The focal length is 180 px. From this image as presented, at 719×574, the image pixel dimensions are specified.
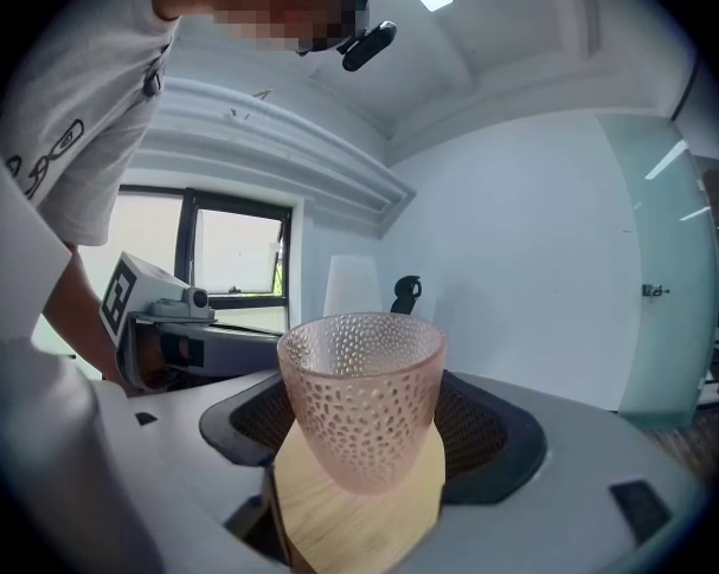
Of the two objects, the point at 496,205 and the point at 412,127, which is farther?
the point at 412,127

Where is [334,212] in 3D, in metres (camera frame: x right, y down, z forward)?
(-0.250, -0.747, 1.705)

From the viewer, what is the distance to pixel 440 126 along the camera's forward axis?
1435 millimetres

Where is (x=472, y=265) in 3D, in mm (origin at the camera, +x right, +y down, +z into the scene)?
(930, -175, 1330)

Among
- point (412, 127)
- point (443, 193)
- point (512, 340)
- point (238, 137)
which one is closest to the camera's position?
point (238, 137)

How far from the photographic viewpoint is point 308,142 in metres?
0.997

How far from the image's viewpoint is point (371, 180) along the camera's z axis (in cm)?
144.5

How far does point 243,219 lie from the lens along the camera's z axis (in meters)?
1.432

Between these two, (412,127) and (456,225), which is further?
(412,127)

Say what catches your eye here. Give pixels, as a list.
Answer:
- cup [361, 408]

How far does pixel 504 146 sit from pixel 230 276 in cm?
269.7

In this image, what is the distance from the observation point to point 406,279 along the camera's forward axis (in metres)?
1.222

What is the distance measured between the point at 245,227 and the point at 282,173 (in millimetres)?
601

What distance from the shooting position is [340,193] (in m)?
1.665

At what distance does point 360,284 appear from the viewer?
0.403 metres

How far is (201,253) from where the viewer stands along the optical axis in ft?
4.099

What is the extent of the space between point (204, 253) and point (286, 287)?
79.6cm

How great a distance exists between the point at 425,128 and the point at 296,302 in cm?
231.7
